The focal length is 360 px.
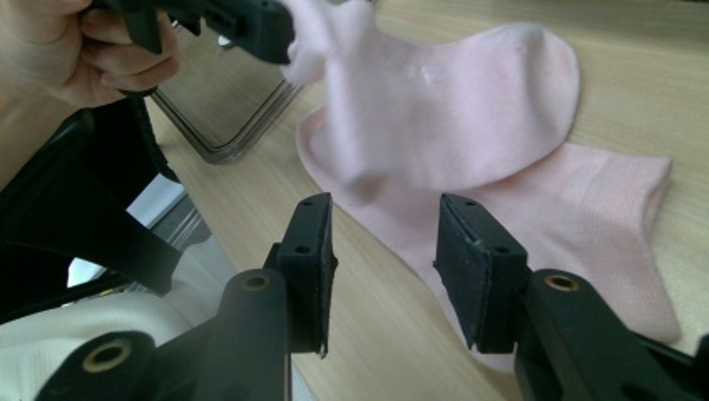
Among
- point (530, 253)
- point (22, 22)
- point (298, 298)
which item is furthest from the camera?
point (22, 22)

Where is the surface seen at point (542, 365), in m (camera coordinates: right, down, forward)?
(0.034, 0.030, 0.065)

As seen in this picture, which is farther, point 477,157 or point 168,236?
point 168,236

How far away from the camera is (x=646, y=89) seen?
14.3 cm

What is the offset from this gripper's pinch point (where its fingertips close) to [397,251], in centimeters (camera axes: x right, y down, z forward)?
(1.1, 1.7, 5.3)

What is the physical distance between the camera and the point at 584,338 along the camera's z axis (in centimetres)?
5.4

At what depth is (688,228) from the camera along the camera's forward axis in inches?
4.62

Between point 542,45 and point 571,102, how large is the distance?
3.9 centimetres

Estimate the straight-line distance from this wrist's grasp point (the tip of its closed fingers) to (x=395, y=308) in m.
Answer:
0.059

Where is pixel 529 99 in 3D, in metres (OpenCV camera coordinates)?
(0.081, -0.046, 0.167)

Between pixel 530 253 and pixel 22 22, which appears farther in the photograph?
pixel 22 22

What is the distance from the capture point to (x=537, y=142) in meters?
0.155

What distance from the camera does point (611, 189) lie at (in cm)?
13.1

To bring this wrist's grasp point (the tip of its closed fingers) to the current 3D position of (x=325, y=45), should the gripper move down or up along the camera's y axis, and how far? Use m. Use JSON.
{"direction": "up", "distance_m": 0.066}

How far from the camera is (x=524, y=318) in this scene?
0.227 ft

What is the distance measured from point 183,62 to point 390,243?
346mm

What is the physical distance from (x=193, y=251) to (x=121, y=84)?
0.188m

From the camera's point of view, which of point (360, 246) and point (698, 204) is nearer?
point (698, 204)

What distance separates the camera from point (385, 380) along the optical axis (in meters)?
0.143

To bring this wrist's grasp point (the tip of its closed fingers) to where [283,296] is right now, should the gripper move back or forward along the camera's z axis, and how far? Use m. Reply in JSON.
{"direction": "back", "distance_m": 0.050}

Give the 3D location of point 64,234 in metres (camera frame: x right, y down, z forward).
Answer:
(-0.320, 0.039, 0.398)

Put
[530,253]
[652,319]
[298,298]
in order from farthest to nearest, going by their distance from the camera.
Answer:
[530,253]
[652,319]
[298,298]

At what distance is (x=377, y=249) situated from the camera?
0.172 meters

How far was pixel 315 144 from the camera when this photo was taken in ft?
0.741

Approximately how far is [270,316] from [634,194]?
0.437 feet

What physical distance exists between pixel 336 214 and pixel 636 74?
0.145m

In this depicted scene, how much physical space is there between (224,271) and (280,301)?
0.278 metres
